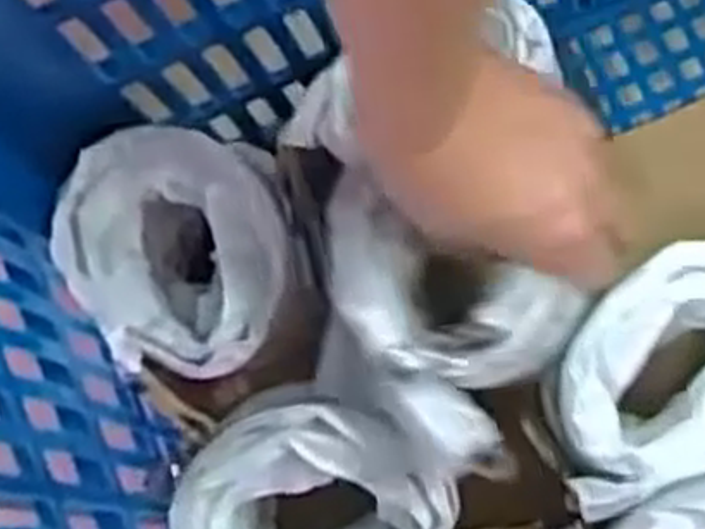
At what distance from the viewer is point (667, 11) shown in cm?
65.6

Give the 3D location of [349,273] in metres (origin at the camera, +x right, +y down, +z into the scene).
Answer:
(0.000, 0.003, 0.506)

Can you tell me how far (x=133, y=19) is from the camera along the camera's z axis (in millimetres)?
522

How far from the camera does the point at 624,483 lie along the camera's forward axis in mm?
500

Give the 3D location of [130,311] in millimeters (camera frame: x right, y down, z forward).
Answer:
(-88, 19, 575)

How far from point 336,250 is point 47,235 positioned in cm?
13.3

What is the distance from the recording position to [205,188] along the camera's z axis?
0.564 m

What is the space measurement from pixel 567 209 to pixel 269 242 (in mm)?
148

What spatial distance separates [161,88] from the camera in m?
0.580

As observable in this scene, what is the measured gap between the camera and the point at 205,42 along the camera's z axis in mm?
557

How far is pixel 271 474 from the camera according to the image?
21.47 inches

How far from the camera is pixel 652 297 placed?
1.684 feet

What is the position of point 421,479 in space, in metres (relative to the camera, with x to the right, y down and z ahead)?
(0.028, 0.086, 0.527)

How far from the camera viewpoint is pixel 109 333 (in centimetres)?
57.0
